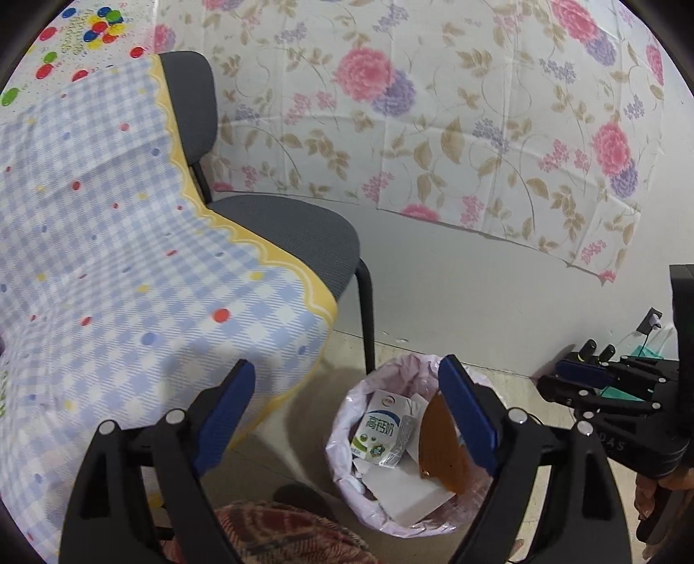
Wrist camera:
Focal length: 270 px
**Question:** Depth reading at the trash bin located at <347, 434>, in inches? Digits only.
**Answer:** 12.7

**Question:** Depth reading at the milk carton located at <382, 434>, in inches? Digits only.
**Answer:** 13.8

**Question:** Depth reading at the checked cloth located at <129, 260>, in inches? Digits only.
**Answer:** 11.3

**Question:** Depth reading at point <392, 513>, in inches? Digits only.
**Answer:** 9.8

